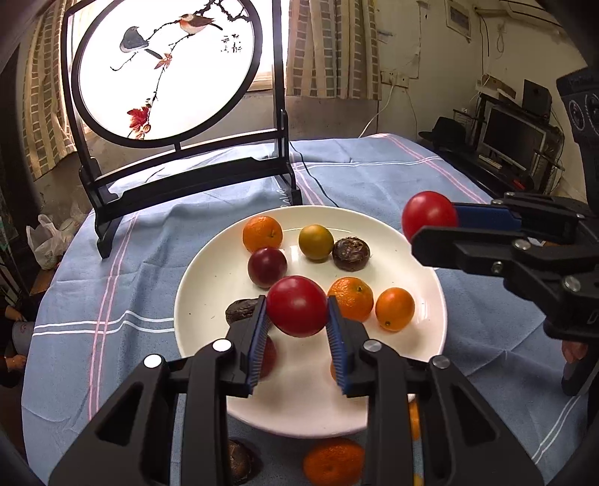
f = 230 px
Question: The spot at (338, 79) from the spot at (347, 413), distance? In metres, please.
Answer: 1.006 m

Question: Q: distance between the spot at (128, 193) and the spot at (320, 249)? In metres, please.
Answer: 0.334 m

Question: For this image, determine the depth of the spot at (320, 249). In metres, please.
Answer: 0.244 m

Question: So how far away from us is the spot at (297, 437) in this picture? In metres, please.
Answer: 0.109 m

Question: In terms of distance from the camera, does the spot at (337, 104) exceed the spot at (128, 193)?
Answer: yes

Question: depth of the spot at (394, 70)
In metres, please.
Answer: 0.857 m

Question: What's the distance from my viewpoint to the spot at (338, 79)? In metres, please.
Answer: 0.735 m

